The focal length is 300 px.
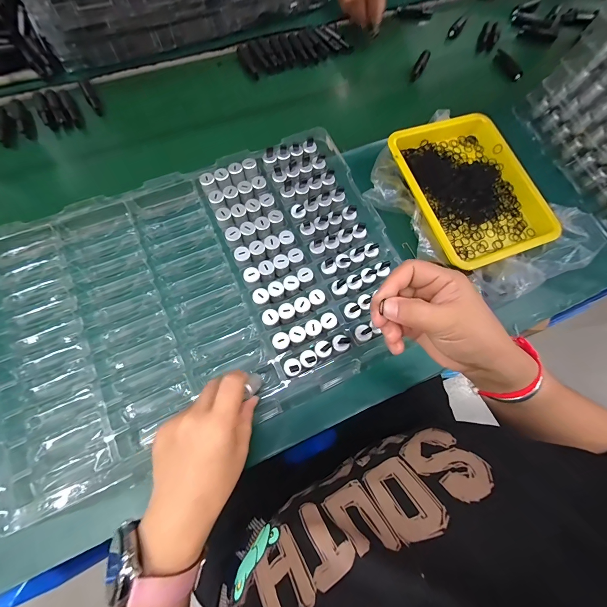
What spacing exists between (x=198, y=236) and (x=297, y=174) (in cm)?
16.0

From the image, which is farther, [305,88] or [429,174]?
[305,88]

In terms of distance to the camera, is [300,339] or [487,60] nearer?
[300,339]

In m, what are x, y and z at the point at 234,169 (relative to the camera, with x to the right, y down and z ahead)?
(-0.094, -0.181, 0.402)

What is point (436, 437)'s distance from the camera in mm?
239

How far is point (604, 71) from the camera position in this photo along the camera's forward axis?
15.89 inches

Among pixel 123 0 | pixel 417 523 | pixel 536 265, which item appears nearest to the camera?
pixel 417 523

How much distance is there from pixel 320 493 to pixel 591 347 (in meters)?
1.693

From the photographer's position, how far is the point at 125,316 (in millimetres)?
357

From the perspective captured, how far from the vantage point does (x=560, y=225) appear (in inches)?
15.59

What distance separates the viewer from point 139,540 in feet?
0.704

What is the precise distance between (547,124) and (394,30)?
37.2cm

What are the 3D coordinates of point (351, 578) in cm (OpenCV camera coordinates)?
(2.9, 16.4, 17.7)

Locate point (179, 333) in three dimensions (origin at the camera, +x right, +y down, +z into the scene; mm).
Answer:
(-146, 36, 351)

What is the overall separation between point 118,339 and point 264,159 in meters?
0.299

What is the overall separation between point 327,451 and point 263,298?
0.984 ft

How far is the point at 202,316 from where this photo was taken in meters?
0.366

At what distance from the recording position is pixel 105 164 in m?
0.512

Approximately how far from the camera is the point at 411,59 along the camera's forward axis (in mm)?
627

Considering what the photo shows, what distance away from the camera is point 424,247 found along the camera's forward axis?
0.402 metres

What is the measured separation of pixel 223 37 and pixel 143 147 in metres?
0.253

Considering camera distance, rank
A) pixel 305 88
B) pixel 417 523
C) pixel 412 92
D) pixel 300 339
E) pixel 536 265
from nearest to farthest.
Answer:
1. pixel 417 523
2. pixel 300 339
3. pixel 536 265
4. pixel 305 88
5. pixel 412 92

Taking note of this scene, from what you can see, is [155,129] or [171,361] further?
[155,129]
